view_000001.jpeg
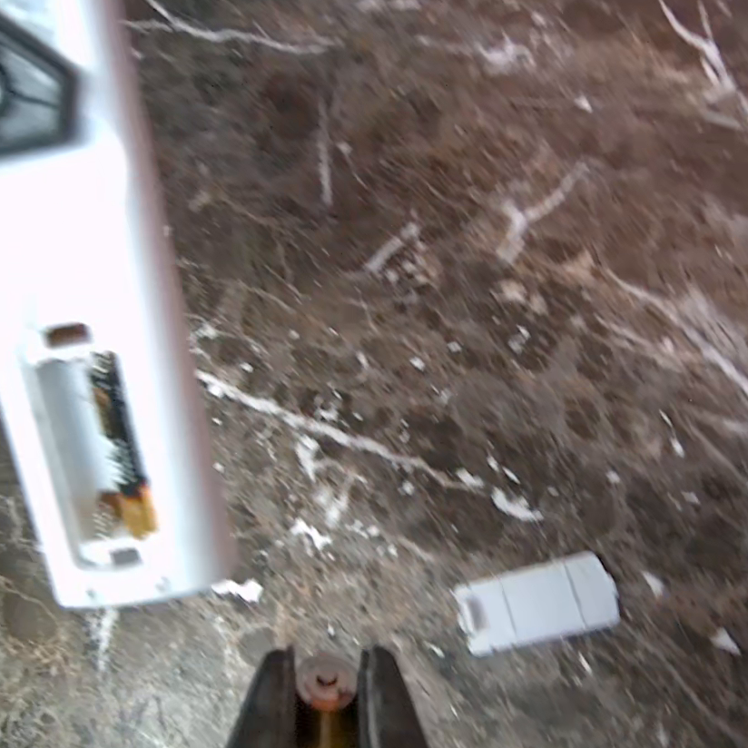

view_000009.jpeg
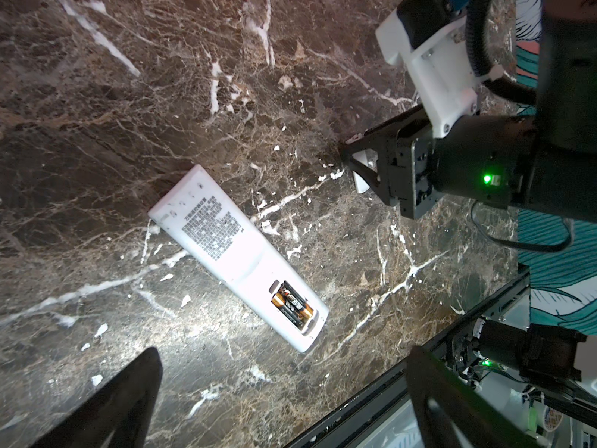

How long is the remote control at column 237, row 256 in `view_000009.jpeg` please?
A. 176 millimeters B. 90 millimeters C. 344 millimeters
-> A
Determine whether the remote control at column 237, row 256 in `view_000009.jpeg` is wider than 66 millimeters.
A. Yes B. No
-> B
